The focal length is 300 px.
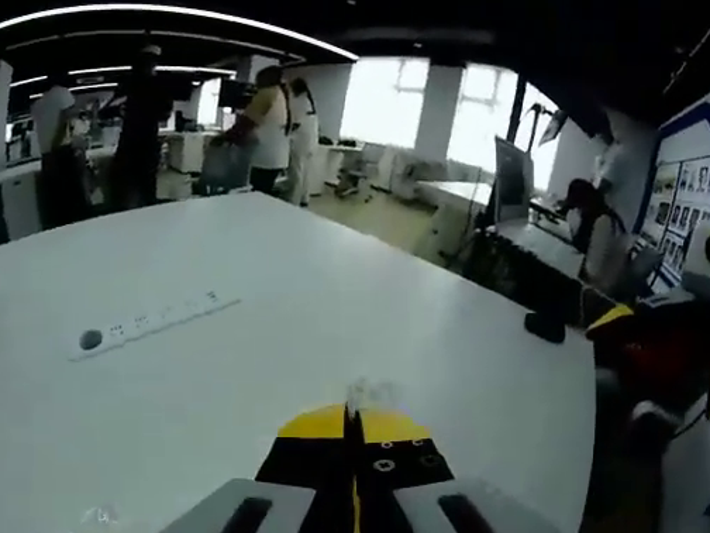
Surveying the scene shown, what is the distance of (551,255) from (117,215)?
1.24 metres

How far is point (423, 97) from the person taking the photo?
4363mm

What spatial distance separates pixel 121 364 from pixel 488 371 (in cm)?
50.2

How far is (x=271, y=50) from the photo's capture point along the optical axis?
15.477 feet

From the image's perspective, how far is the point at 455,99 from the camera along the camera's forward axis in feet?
13.37

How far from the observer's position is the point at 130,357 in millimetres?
286

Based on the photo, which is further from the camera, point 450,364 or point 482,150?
point 482,150

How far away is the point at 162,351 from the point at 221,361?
8.4 centimetres

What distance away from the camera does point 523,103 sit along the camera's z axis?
0.70 metres

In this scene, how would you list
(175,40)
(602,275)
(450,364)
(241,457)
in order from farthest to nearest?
(175,40), (602,275), (450,364), (241,457)

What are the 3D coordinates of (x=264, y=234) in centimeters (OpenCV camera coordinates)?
(-22.6, -7.9, 71.6)

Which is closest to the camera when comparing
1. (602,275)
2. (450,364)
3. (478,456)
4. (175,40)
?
(478,456)

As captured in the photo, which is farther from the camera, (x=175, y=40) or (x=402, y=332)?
(x=175, y=40)

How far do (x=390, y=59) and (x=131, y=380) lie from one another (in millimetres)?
5777

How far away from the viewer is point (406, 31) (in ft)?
10.74

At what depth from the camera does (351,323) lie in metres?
0.45

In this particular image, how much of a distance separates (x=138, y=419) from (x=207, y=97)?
273.04 inches

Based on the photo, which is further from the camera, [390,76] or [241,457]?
[390,76]

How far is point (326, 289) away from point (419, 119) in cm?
484.5

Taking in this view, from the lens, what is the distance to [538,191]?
3571 millimetres

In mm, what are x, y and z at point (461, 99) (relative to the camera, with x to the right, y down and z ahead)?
(1715, -2679, 4030)

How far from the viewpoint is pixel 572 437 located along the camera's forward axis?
0.891 ft

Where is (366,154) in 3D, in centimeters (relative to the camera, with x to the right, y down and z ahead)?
(19.8, -182.1, 461.2)
